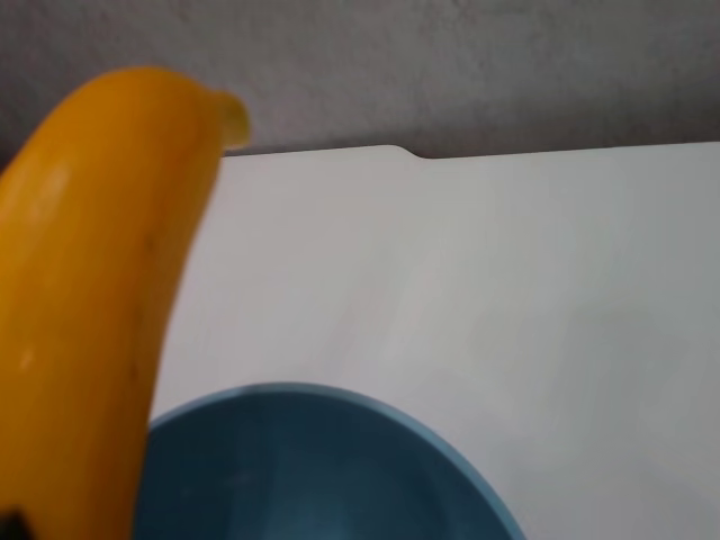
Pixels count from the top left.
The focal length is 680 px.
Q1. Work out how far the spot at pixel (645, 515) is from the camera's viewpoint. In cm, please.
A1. 29.5 centimeters

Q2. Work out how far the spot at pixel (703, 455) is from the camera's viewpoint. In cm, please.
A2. 30.3 centimeters

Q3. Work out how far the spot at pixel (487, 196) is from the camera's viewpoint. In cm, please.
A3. 50.6 centimeters

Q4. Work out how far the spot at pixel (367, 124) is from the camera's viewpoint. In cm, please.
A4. 59.7 centimeters

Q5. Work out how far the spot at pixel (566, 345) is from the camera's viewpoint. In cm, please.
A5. 37.7 centimeters

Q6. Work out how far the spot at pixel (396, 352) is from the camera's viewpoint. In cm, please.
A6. 42.9 centimeters

